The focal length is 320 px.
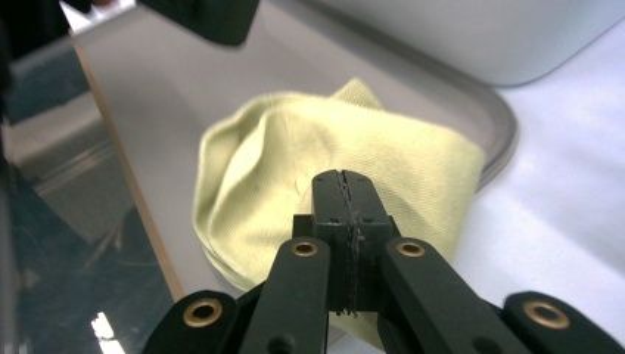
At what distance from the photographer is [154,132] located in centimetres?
19.1

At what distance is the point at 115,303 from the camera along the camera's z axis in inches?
5.19

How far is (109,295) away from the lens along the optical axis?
0.134 m

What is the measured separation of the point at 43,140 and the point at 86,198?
72 millimetres

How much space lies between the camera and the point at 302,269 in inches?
2.37

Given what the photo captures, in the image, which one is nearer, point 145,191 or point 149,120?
point 145,191

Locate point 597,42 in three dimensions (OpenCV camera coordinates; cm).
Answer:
(15.2, -7.2, 16.9)

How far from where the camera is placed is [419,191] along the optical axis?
89 millimetres

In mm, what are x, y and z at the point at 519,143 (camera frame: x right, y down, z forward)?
(93, -15, 142)

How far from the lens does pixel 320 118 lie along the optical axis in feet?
0.343

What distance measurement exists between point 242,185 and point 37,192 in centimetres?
15.4

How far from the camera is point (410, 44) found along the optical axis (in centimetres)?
18.4

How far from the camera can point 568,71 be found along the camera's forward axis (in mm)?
161

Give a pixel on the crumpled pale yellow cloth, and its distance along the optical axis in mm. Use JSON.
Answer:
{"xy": [295, 161], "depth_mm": 102}

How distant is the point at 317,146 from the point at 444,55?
4.32 inches

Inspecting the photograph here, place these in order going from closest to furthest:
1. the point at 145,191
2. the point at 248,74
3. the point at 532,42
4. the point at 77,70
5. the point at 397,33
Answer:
the point at 532,42
the point at 145,191
the point at 397,33
the point at 248,74
the point at 77,70

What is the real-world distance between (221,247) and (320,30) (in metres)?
0.180

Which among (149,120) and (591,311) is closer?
(591,311)
